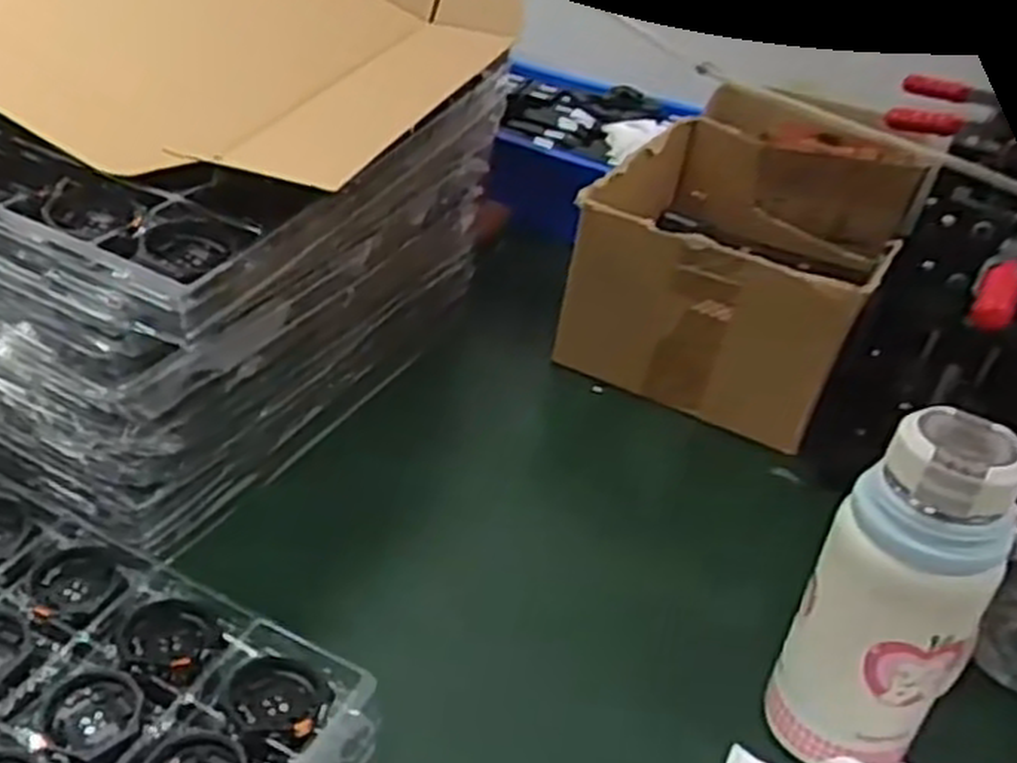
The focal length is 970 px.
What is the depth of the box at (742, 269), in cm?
87.0
